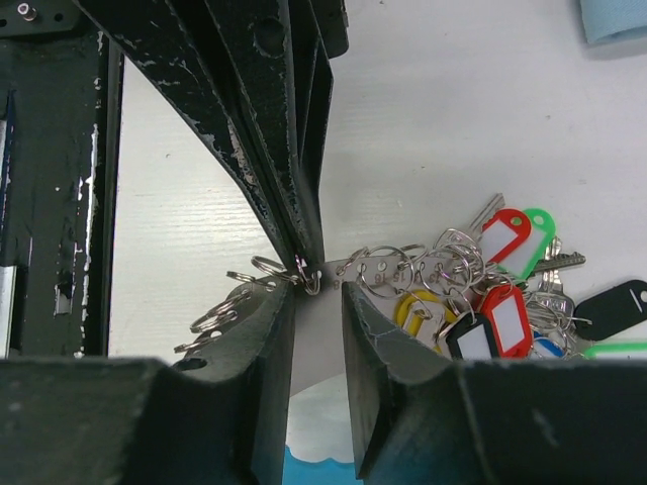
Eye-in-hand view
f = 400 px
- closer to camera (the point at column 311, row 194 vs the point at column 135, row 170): The point at column 311, row 194
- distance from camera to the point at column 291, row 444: 213 millimeters
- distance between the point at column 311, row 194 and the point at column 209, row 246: 111 millimeters
